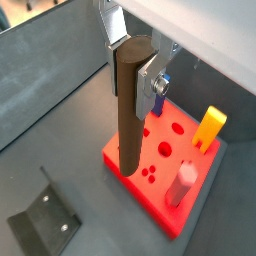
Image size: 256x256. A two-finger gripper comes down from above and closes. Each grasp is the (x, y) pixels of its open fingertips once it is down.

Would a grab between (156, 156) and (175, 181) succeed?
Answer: No

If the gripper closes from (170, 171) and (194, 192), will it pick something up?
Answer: Yes

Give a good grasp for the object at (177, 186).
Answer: [[171, 170], [193, 195]]

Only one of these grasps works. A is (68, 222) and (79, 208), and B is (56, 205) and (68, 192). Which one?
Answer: B

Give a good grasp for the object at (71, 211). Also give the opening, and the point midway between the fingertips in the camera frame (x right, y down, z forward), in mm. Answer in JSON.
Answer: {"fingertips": [[56, 202], [66, 190]], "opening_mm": 30, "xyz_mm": [-152, 123, 370]}

